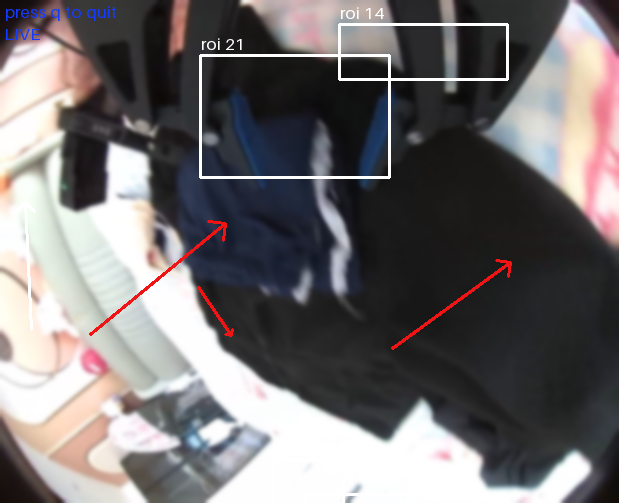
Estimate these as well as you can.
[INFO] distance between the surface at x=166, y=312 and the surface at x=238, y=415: 672 mm
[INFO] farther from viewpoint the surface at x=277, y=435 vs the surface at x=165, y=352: the surface at x=165, y=352
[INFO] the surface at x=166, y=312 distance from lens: 751 mm
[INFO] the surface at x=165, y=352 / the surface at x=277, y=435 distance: 877 mm
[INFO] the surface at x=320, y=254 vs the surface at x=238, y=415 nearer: the surface at x=320, y=254
